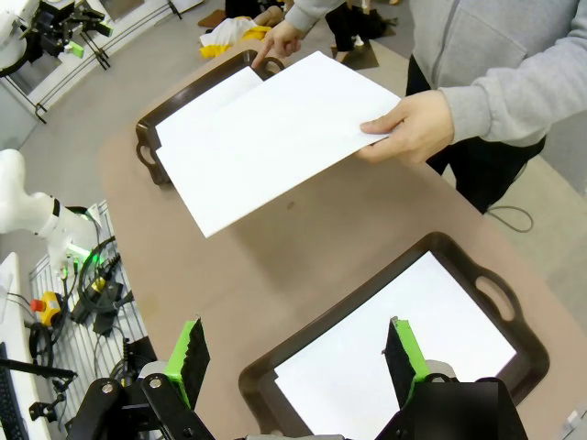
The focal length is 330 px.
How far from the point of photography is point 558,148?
138.4cm

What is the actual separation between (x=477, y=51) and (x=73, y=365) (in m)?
1.180

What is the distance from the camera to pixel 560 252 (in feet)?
3.841

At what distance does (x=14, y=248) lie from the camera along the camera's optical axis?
7.242 feet

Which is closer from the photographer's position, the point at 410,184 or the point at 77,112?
the point at 410,184

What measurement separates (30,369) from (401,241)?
79.8cm

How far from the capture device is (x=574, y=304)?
41.58 inches

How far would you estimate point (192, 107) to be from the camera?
793 millimetres

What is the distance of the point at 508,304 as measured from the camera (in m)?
0.416

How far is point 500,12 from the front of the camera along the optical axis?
1.115 ft

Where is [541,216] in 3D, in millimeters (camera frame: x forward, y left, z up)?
(1268, -1166, 62)

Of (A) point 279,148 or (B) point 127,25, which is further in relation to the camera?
(B) point 127,25

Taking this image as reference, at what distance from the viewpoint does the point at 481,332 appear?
413mm

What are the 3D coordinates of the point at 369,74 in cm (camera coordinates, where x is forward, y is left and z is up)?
(194.7, -47.0, 100.4)

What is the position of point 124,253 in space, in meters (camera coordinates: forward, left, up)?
(0.653, 0.376, -0.052)

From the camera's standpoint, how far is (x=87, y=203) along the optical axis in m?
2.095

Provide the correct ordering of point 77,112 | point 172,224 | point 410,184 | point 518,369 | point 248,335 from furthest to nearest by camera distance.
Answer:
point 77,112 > point 172,224 > point 410,184 > point 248,335 > point 518,369

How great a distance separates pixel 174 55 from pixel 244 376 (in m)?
3.119

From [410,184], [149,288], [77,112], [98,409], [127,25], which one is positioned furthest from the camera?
[127,25]

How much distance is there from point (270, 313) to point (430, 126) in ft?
1.189

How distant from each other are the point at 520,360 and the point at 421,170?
361mm

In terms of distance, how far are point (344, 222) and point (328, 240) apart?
4.1 cm
